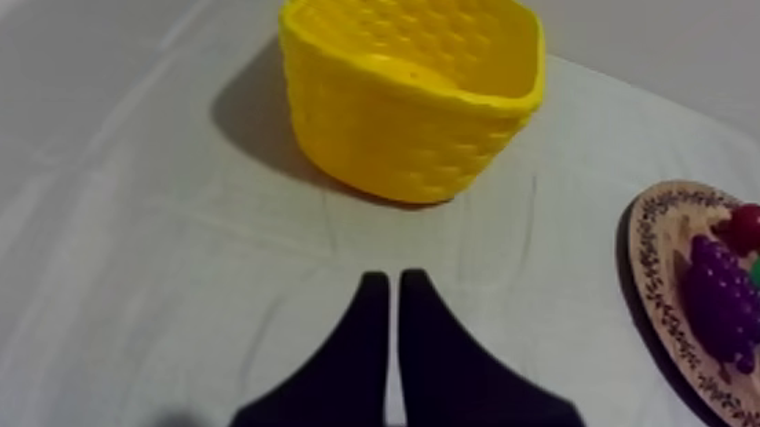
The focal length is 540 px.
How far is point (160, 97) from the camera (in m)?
0.419
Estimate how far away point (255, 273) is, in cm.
31.6
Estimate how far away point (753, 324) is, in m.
0.333
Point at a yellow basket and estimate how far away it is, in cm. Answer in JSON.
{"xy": [415, 47], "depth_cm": 53.9}
